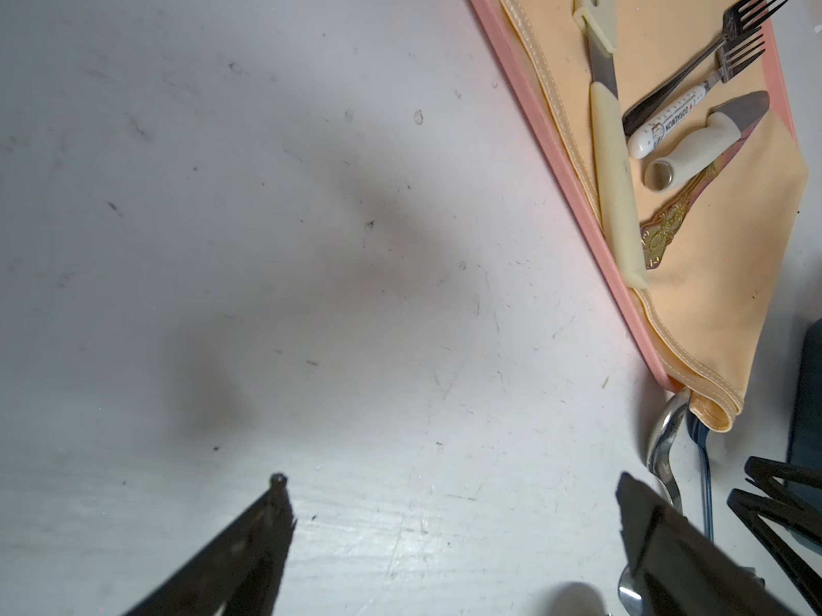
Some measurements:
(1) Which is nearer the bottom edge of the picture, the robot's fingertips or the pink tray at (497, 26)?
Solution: the robot's fingertips
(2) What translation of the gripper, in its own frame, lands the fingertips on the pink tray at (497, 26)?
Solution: right 0.018 meters, up 0.120 meters, forward 0.122 meters
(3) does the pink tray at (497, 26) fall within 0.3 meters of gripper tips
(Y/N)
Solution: Y
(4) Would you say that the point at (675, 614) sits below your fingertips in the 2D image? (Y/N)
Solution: Y
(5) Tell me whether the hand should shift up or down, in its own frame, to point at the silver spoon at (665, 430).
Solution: down
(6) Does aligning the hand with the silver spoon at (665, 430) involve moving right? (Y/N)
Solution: Y
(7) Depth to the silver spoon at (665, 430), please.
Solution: about 0.208 meters
